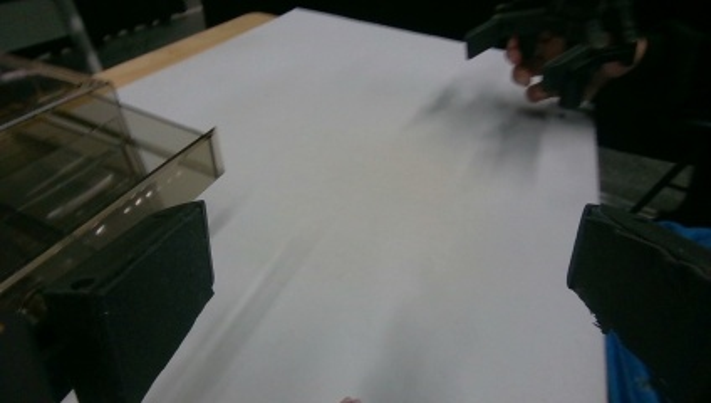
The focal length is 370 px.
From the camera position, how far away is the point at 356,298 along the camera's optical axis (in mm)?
230

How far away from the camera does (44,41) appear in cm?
146.0

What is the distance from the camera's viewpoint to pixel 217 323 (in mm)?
212

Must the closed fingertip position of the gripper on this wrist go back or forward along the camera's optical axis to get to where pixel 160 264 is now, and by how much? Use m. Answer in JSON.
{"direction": "back", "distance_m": 0.045}

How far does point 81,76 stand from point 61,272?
12.9 centimetres

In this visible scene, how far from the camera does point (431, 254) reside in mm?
259

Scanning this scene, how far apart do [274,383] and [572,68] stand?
0.999 feet

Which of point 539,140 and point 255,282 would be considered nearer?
point 255,282

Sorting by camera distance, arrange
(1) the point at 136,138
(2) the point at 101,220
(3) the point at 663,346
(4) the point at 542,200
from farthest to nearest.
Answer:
(4) the point at 542,200 > (1) the point at 136,138 > (2) the point at 101,220 > (3) the point at 663,346

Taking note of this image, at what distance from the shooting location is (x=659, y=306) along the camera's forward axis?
0.065 metres

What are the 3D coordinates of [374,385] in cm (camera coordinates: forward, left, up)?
(19.2, -1.0, -9.7)

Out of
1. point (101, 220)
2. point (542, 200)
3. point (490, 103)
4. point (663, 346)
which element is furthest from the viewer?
point (490, 103)

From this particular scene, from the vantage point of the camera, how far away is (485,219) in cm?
28.9

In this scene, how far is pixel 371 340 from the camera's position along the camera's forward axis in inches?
8.27

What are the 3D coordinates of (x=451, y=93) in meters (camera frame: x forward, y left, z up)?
(0.443, -0.117, 0.132)

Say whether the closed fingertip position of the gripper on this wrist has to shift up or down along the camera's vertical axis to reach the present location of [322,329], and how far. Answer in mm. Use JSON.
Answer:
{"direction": "down", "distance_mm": 67}

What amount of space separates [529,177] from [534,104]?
14.7 cm

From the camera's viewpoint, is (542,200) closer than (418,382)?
No

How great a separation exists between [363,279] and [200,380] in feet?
0.356

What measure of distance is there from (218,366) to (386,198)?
17.0cm

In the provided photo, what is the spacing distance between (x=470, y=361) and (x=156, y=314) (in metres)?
0.184

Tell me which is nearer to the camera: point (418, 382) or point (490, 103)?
point (418, 382)

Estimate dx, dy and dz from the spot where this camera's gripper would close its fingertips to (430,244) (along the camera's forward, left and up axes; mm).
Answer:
(152, -45, -23)

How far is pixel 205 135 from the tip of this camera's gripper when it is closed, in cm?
11.5

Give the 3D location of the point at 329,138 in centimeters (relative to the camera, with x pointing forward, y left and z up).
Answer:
(35.9, 2.6, 6.2)

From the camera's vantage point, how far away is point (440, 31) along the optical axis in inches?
25.59

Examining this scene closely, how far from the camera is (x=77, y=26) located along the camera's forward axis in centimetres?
147.1
